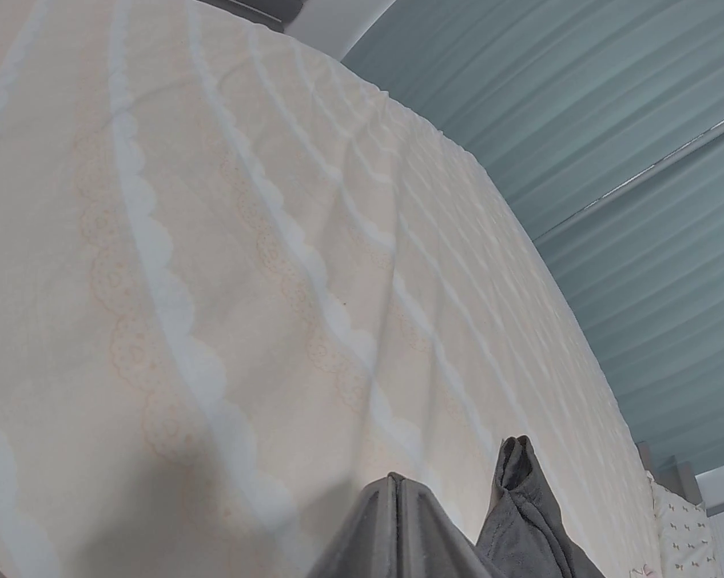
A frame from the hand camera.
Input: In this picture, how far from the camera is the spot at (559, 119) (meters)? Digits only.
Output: 1.149
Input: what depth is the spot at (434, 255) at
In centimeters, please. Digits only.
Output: 29.1
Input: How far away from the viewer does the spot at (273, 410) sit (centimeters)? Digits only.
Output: 10.9
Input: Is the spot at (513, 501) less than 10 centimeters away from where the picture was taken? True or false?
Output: false
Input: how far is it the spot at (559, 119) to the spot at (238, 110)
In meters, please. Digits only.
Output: 1.545
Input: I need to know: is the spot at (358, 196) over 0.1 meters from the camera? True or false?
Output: true
